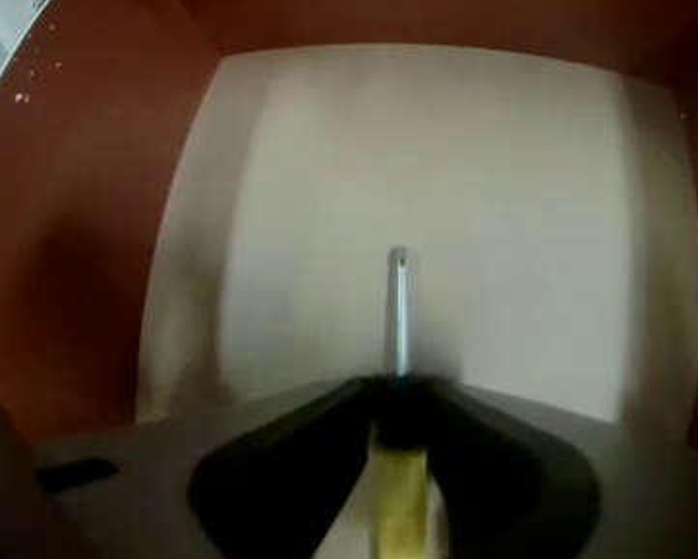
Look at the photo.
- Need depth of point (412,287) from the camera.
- 11.0 cm
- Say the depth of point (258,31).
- 13.3 cm
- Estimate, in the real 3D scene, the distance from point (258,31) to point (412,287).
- 16.5 cm
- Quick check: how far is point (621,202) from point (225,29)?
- 22.6 cm
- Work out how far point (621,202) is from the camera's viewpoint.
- 8.6 cm
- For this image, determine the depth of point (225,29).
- 13.3 cm
